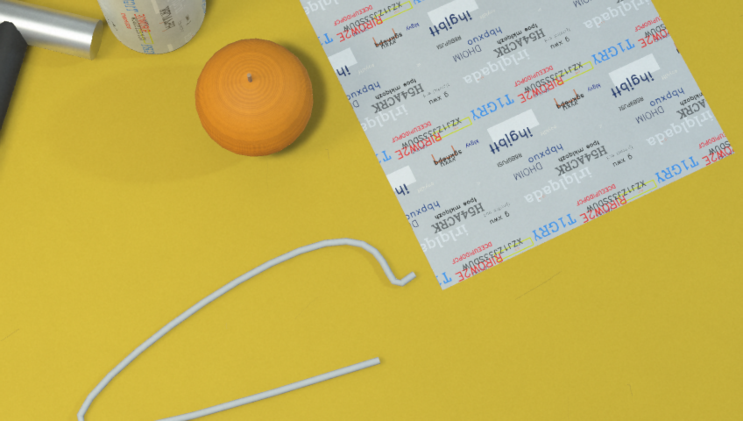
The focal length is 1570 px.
[request] How far is point (474,205) from me, looking through this camera, in cm? Just the number.
[reply] 100.8
[request] camera to point (190,39) distance pls
Give it in cm. Just the number.
[reply] 102.8
[request] Checking: how far is point (513,187) from my camera right now, in cm? Just the number.
[reply] 101.1
[request] Can you tell how far point (395,284) is from the camera, in cm? Just the number.
[reply] 99.3
[request] Quick one: depth of point (718,2), in cm? Just the number.
[reply] 104.1
[request] Work out how far point (654,173) is from the camera's viewpoint. Give it in cm. Just the number.
[reply] 101.3
[request] How far is point (660,77) from where the picture was taken, in cm? Just the number.
[reply] 102.8
